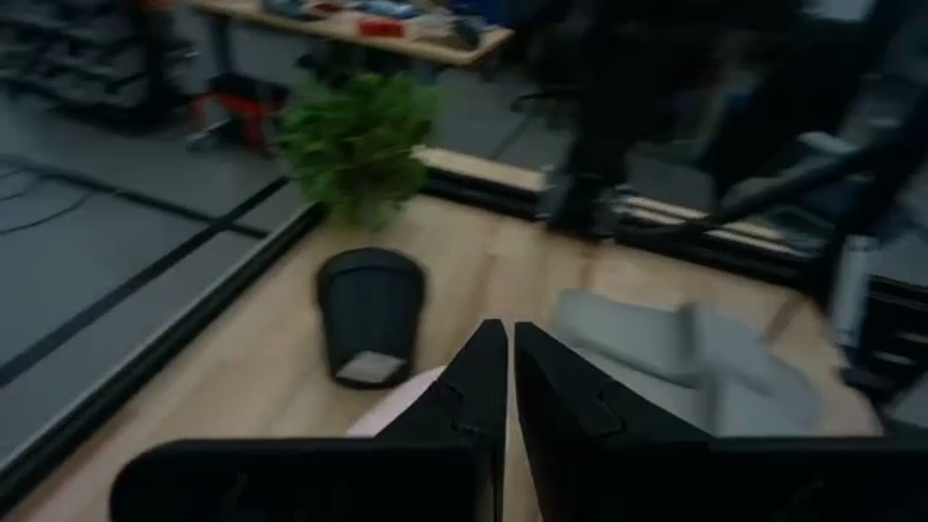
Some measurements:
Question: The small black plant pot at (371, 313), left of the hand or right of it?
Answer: The side of the gripper that the small black plant pot at (371, 313) is on is the left.

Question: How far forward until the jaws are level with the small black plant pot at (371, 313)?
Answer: The forward distance from the fingertips along the approach axis to the small black plant pot at (371, 313) is 11 in.

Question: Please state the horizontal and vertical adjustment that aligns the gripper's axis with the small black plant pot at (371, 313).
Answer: Aligning the claw with the small black plant pot at (371, 313) in the tool frame takes 4 in to the left and 5 in down.

